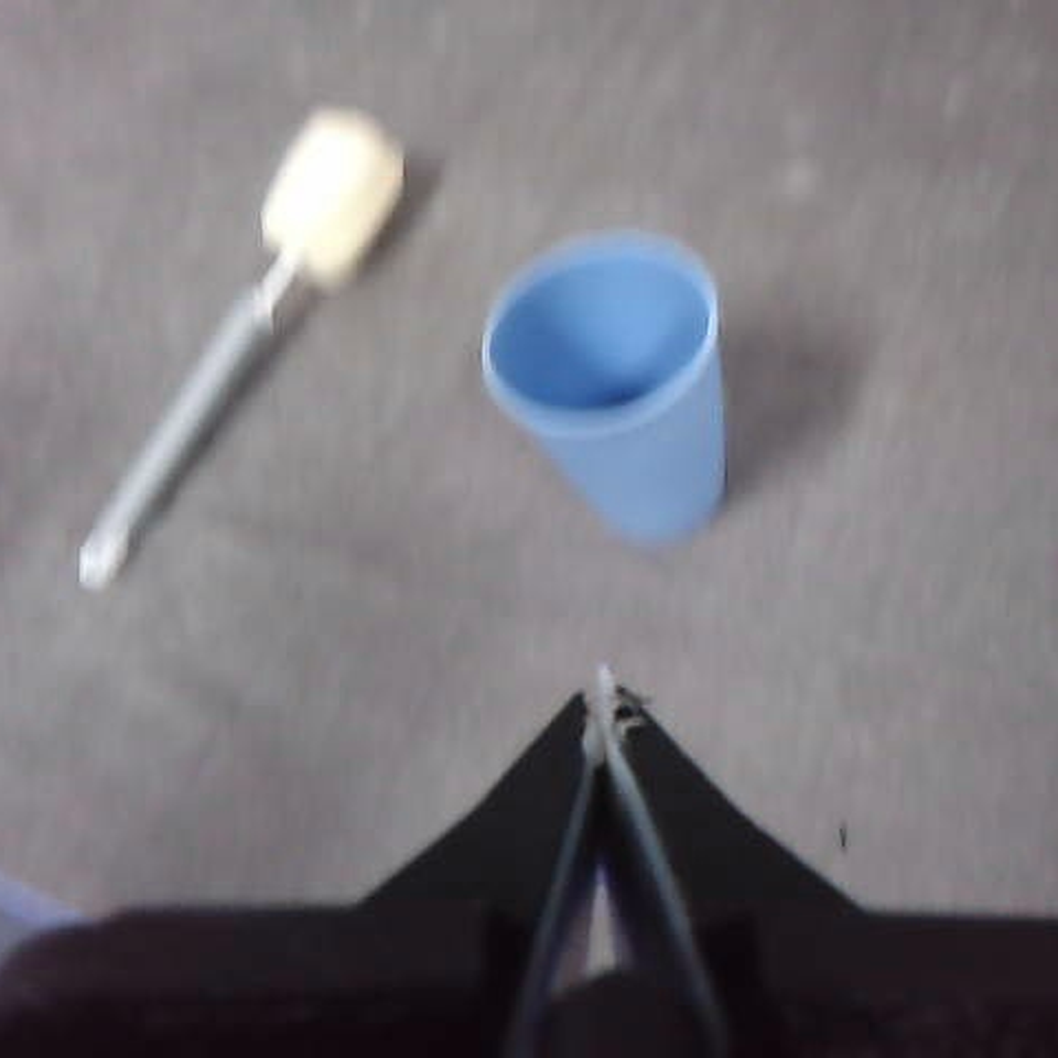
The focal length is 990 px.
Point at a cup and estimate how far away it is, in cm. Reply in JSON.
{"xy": [602, 331], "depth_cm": 38.8}
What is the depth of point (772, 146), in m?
0.50
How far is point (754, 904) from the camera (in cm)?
7.1
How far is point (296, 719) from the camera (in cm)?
41.4
